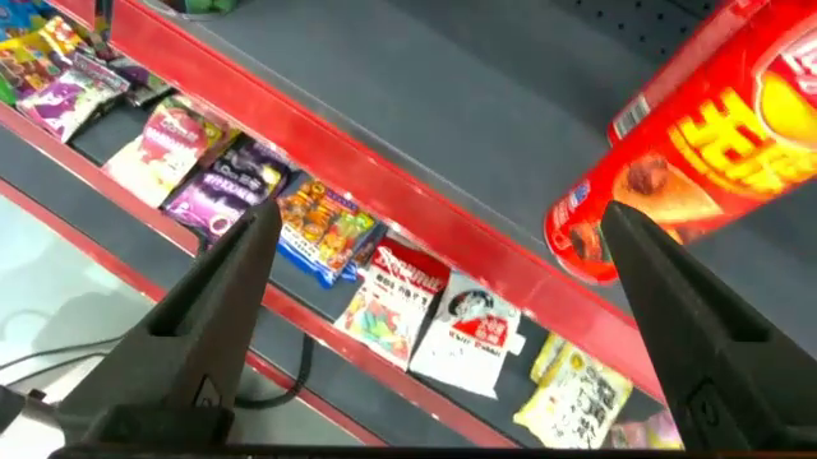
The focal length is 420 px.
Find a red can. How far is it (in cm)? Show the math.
Location: (719, 152)
Edge pixels: (656, 106), (766, 201)
Apparent span = sqrt((766 - 656)**2 + (201 - 106)**2) = 145 px
Real span ~ 6.2 cm
Depth = focal length * real span / apparent span = 420 * 6.2 / 145 = 18.0 cm
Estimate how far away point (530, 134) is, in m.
0.330
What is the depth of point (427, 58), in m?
0.342
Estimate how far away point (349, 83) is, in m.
0.307
